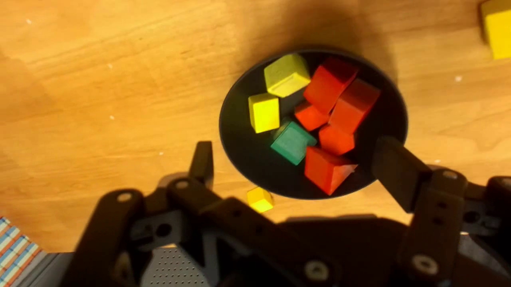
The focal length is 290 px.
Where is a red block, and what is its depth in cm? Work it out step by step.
Pixel: (336, 73)
Edge pixels: (313, 104), (344, 62)
Apparent size = √((344 − 313)² + (104 − 62)²) = 52 px
Actual size ≈ 4.7 cm
Depth = focal length × actual size ÷ apparent size = 290 × 4.7 ÷ 52 = 26.2 cm
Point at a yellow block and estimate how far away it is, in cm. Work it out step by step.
Pixel: (286, 73)
Edge pixels: (266, 85), (306, 65)
Apparent size = √((306 − 266)² + (85 − 65)²) = 45 px
Actual size ≈ 4.1 cm
Depth = focal length × actual size ÷ apparent size = 290 × 4.1 ÷ 45 = 26.4 cm
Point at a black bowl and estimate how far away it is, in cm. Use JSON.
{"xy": [261, 164], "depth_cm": 31.7}
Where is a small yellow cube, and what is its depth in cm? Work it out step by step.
Pixel: (263, 103)
Edge pixels: (262, 94), (266, 131)
Apparent size = √((266 − 262)² + (131 − 94)²) = 37 px
Actual size ≈ 3.9 cm
Depth = focal length × actual size ÷ apparent size = 290 × 3.9 ÷ 37 = 30.6 cm
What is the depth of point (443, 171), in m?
0.11
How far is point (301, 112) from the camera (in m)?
0.30
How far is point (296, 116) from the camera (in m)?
0.31
